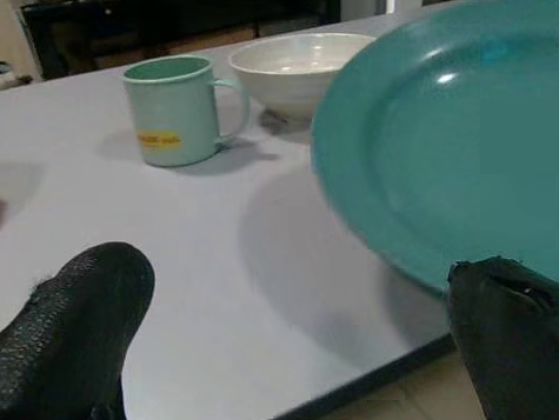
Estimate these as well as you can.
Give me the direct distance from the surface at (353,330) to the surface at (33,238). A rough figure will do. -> 23 centimeters.
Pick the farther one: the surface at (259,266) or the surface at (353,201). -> The surface at (259,266).
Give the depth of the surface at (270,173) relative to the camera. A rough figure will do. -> 39 centimeters.
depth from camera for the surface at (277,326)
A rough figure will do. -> 24 centimeters.
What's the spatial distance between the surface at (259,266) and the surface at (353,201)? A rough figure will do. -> 9 centimeters.
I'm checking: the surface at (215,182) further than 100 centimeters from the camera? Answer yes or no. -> No.
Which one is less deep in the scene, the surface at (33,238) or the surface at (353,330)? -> The surface at (353,330).
